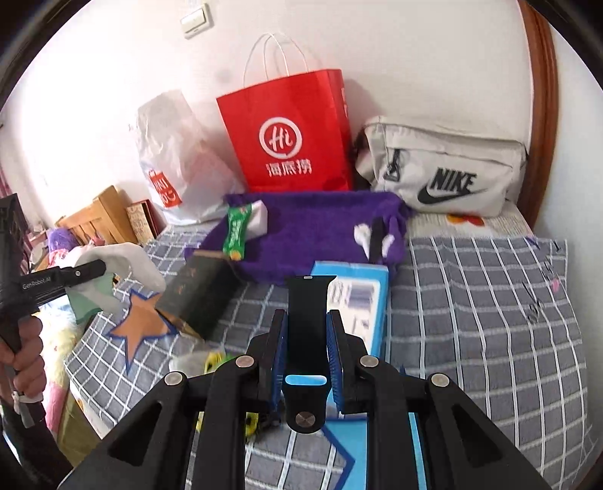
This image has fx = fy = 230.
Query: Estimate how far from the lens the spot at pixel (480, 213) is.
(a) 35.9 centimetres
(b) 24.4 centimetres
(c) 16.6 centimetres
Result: (a) 35.9 centimetres
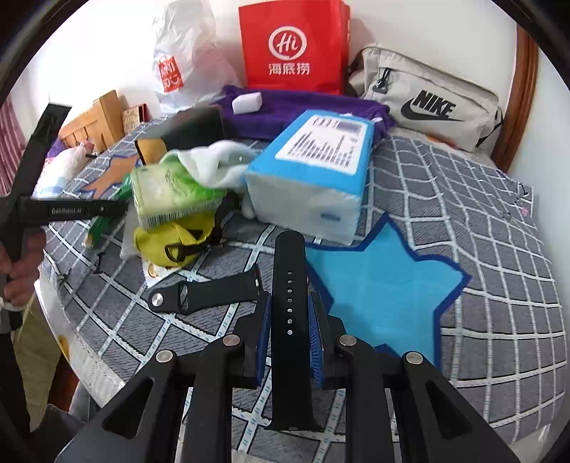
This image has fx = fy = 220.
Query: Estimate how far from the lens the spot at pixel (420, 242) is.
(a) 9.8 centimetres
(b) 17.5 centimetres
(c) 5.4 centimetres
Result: (b) 17.5 centimetres
